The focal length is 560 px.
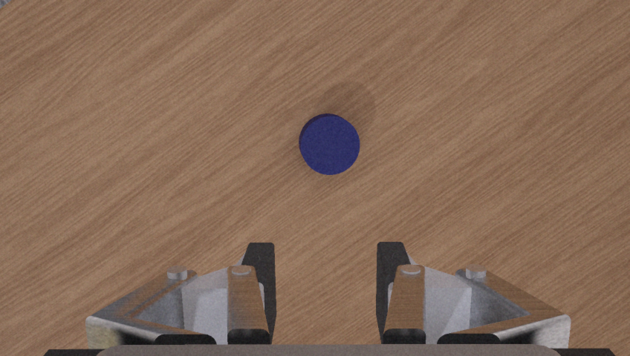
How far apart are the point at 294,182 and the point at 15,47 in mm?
194

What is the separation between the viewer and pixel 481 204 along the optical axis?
1.318 feet

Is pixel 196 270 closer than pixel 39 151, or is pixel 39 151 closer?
pixel 39 151

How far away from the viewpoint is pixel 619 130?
40.1 cm

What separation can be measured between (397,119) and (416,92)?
0.022 meters

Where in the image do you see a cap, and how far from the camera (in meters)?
(329,144), 0.362 meters

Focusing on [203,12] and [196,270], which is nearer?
[203,12]

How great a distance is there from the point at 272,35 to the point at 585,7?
0.699 feet

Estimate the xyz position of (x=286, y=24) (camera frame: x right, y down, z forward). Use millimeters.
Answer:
(-18, -99, 360)

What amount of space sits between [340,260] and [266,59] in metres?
0.149

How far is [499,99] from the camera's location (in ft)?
1.268

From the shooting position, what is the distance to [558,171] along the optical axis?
1.322ft

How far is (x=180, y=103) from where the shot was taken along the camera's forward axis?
1.190 feet

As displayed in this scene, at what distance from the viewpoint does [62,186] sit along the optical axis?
36.6cm

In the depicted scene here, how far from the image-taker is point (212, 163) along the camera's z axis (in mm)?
374

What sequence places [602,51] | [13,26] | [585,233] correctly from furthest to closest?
[585,233] > [602,51] > [13,26]

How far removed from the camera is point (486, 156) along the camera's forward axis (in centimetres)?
39.4

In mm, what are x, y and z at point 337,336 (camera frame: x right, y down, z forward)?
(17, 117, 411)
